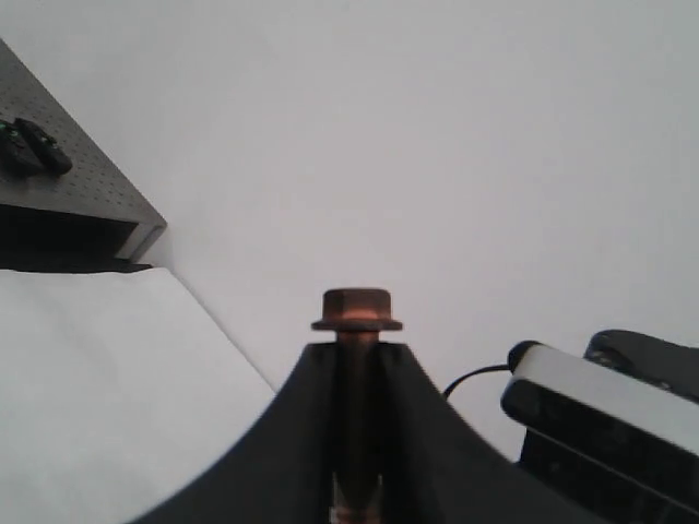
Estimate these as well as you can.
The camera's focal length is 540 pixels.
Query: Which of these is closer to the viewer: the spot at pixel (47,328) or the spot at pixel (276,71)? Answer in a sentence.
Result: The closer one is the spot at pixel (47,328).
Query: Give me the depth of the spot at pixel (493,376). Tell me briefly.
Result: Somewhere near 68.7 cm.
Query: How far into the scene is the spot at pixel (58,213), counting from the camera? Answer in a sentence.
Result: The camera is 64.0 cm from the spot at pixel (58,213).
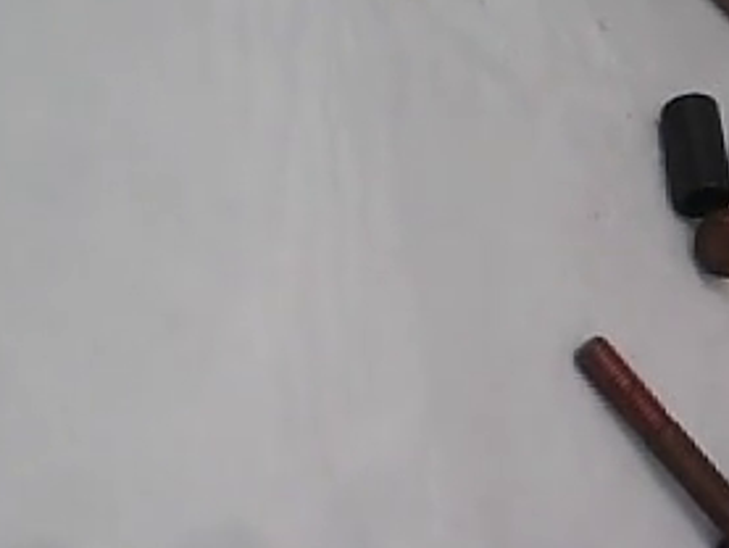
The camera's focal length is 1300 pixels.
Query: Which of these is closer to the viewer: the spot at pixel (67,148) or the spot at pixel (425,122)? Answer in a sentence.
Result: The closer one is the spot at pixel (67,148).
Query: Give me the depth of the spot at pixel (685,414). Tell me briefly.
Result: Somewhere near 32.6 cm.
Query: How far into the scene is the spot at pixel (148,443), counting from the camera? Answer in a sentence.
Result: The camera is 21.9 cm from the spot at pixel (148,443).
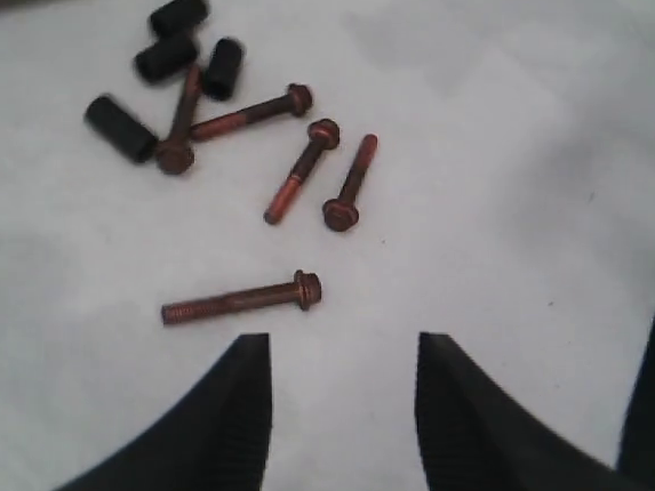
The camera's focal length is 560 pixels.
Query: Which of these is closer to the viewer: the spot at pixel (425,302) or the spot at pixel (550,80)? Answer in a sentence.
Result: The closer one is the spot at pixel (425,302).
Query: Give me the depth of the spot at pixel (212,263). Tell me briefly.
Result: Somewhere near 26.7 cm.
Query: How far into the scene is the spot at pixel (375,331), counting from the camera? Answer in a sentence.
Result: The camera is 28.6 cm from the spot at pixel (375,331).
